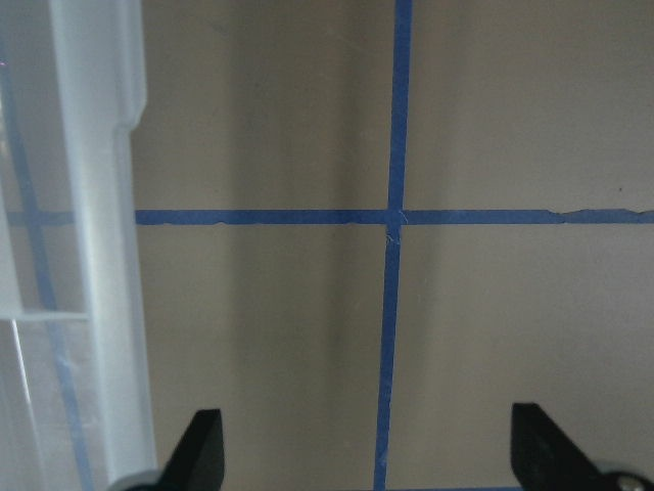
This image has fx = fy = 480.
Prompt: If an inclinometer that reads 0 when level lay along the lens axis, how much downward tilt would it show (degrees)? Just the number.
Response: 71

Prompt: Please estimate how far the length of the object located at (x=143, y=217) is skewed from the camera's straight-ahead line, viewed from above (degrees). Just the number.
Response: 87

